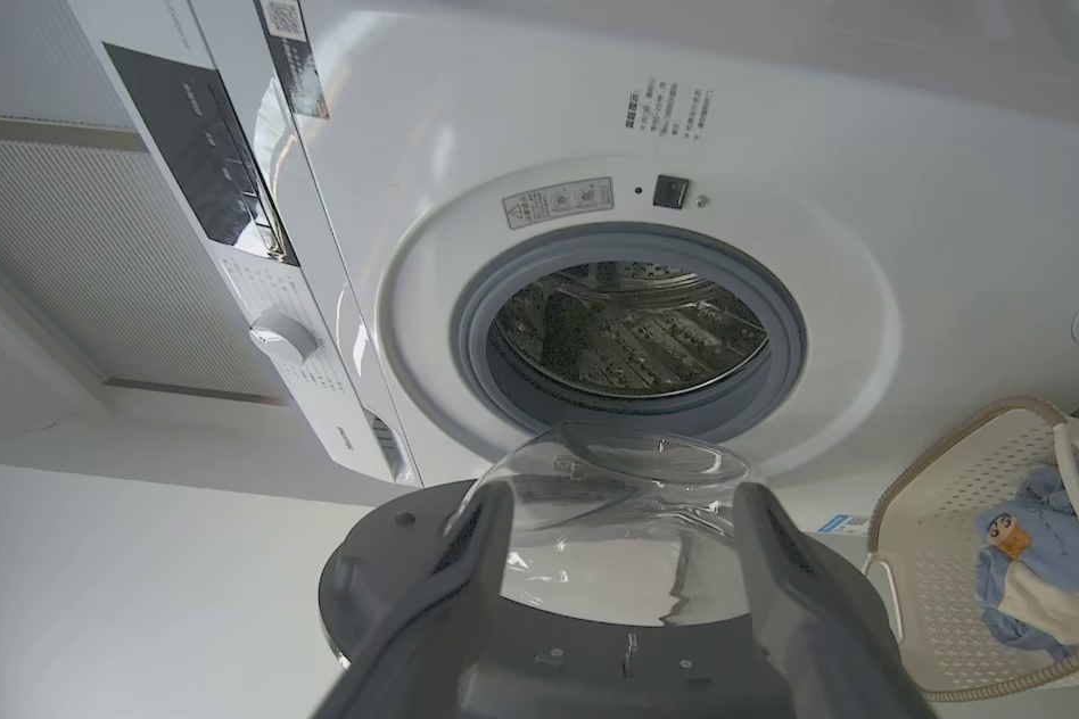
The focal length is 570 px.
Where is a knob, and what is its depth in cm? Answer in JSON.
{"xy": [280, 337], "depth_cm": 48.8}
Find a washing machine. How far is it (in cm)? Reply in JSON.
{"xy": [756, 225], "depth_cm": 39.0}
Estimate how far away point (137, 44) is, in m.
0.30
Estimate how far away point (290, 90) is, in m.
0.32
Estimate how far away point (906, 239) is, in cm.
36.5
